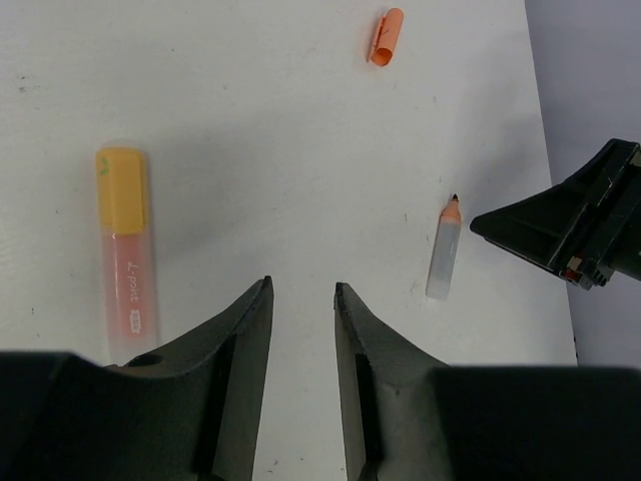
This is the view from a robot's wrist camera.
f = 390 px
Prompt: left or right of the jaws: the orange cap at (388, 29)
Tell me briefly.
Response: The orange cap at (388, 29)? right.

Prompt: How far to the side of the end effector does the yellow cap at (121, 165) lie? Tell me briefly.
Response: Close to 9.5 centimetres to the left.

